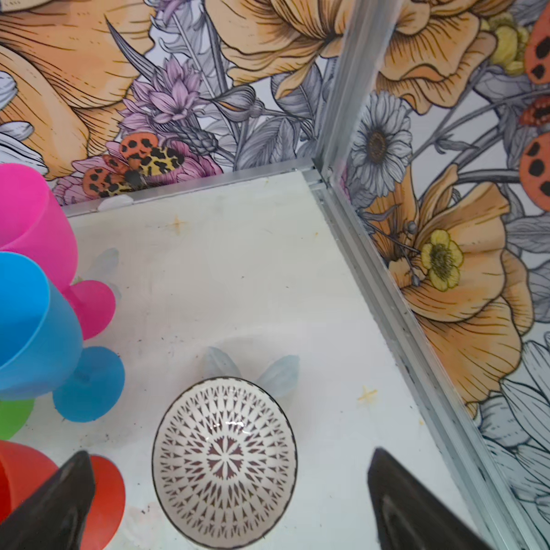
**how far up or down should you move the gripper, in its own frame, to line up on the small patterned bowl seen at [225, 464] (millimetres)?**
It's 169 millimetres down.

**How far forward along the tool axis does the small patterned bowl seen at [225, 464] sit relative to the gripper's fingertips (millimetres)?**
Close to 122 millimetres.

